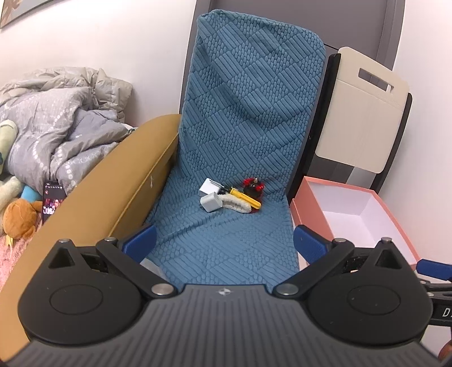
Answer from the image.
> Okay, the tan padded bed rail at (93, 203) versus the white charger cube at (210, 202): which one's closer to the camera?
The tan padded bed rail
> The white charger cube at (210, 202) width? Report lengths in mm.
50 millimeters
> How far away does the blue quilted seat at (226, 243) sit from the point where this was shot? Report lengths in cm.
48.3 centimeters
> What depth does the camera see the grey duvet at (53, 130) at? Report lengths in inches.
17.9 inches
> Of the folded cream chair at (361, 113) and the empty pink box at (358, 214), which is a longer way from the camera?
The empty pink box
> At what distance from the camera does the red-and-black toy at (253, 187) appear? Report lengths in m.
0.579 meters
